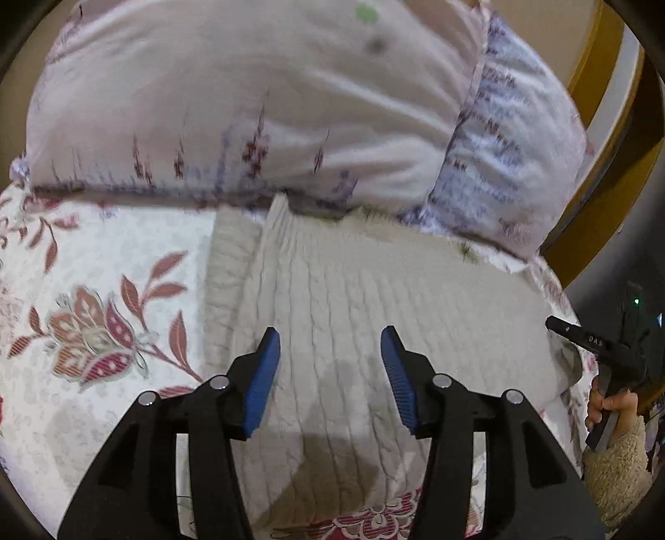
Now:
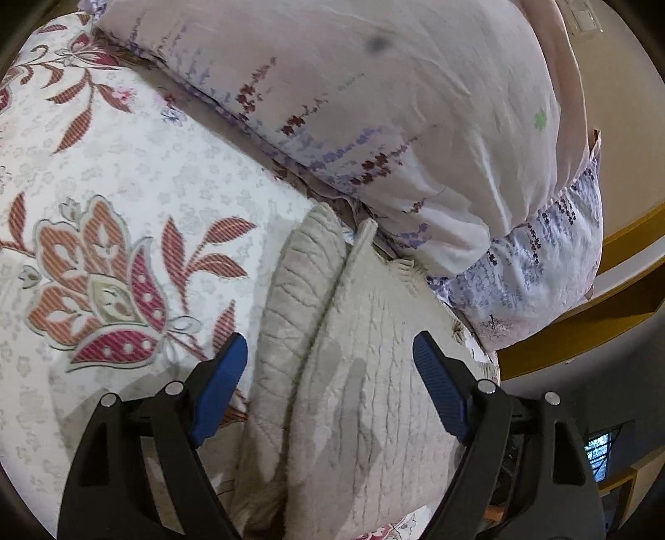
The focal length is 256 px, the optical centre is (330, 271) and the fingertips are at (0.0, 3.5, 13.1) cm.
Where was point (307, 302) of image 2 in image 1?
[225, 284]
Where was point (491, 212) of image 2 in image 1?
[399, 120]
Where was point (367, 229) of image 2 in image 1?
[274, 204]
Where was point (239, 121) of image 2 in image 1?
[154, 190]
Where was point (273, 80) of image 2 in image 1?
[145, 149]
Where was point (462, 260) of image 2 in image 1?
[413, 181]
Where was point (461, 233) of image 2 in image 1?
[385, 158]
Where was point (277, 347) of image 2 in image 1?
[211, 328]
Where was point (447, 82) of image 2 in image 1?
[248, 58]
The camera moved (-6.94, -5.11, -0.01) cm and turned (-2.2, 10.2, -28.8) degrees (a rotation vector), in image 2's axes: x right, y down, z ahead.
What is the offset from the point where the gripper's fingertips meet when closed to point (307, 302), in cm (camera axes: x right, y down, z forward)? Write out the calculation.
Same point in image 1: (225, 284)
Lens distortion: small
Corrected for the turn = (225, 284) rotated by (2.2, -10.2, 28.8) degrees = (179, 206)
Disparity in x = 179 - 307 = -128 px
Pixels from centre = 179 - 330 = -151 px
Depth = (focal length * move right - pixels from centre * move ahead) / disparity = (256 * (-6.94) - (-151) * (-0.01)) / (-128) = (-1776.64 - 1.51) / (-128) = -1778.15 / (-128) = 13.9 cm
Right of the camera = (x - centre x) * depth / focal length = (307 - 330) * 13.9 / 256 = -1.2 cm
Down from the camera = (y - centre y) * depth / focal length = (302 - 271) * 13.9 / 256 = 1.7 cm
Offset = (right, down, depth) - fingertips = (-1.2, 1.7, 13.9) - (0.0, 3.5, 13.1) = (-1.2, -1.8, 0.8) cm
Between the fingers? maybe
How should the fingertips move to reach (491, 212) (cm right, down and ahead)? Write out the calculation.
Same point in image 1: (399, 120)
Lens distortion: too large to triangulate
Depth ~ 22.3 cm
Right of the camera ~ 16.8 cm
Down from the camera ~ -6.1 cm
Offset = (right, down, depth) - fingertips = (16.8, -6.1, 22.3) - (0.0, 3.5, 13.1) = (16.8, -9.6, 9.2) cm
Between the fingers? no
